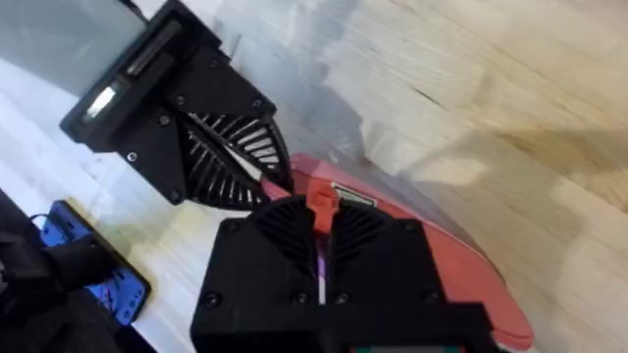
Input: What is the distance between the camera and the point at (600, 200), in metres? A rough figure will do. Tell me briefly.
Output: The depth of the point at (600, 200) is 0.30 m.
Input: Estimate depth: the point at (237, 129). [metres] A rough figure will do. Answer in a sentence.
Output: The z-distance from the camera to the point at (237, 129) is 0.22 m.
Input: How far is it from the point at (237, 129) over to the point at (317, 25), in metres? A rough figure will do. Answer in a sentence.
Output: A straight line from the point at (237, 129) to the point at (317, 25) would be 0.21 m long.
Input: Roughly how much farther back than the point at (303, 277) is the point at (51, 280), in metres? A rough figure will do. Answer in a sentence.
Output: Along the viewing axis, the point at (51, 280) lies beyond the point at (303, 277) by 0.27 m.
Input: What's the depth to the point at (317, 25), in metres? A rough figure will do. Answer in a sentence.
Output: The camera sees the point at (317, 25) at a depth of 0.37 m.
Input: How far does the point at (310, 229) sit from the point at (51, 280), in metres? A rough figure will do. Answer in a sentence.
Output: Taking depth into account, the point at (51, 280) and the point at (310, 229) are 0.39 m apart.
Input: Determine whether the point at (310, 229) is located at a distance greater than 0.37 m from the camera. (yes/no)
Output: no
